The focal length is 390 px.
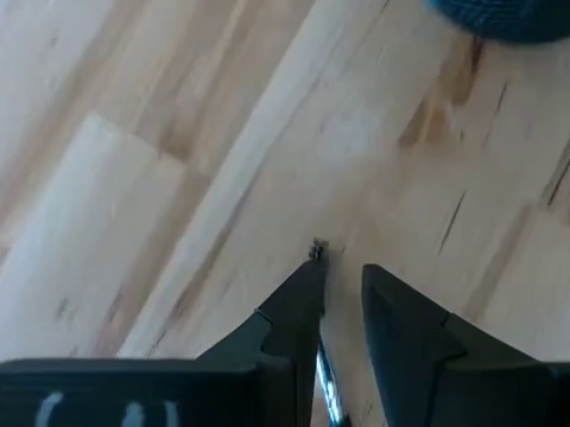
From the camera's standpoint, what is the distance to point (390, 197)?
0.12 m

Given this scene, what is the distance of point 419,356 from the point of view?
6.5cm

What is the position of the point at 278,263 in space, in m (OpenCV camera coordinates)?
(-0.002, 0.015, 0.116)

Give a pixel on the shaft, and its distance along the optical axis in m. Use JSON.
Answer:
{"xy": [327, 389], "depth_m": 0.114}

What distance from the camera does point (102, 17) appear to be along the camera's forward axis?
118 millimetres

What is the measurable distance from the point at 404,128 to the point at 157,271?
3.38 inches

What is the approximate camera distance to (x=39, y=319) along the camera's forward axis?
12.0 centimetres

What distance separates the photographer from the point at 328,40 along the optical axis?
0.377 feet

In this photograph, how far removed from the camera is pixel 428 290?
114 mm

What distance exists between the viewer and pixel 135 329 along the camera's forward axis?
0.12 meters

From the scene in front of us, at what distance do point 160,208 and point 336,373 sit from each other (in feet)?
0.24

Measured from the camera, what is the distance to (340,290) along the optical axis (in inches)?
4.55

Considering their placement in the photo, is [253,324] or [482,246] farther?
[482,246]

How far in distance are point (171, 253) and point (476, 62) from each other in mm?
109

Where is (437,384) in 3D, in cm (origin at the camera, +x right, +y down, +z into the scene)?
(2.4, 2.7, 5.8)

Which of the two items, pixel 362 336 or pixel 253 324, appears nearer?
pixel 253 324

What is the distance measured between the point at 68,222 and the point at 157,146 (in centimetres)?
3.5
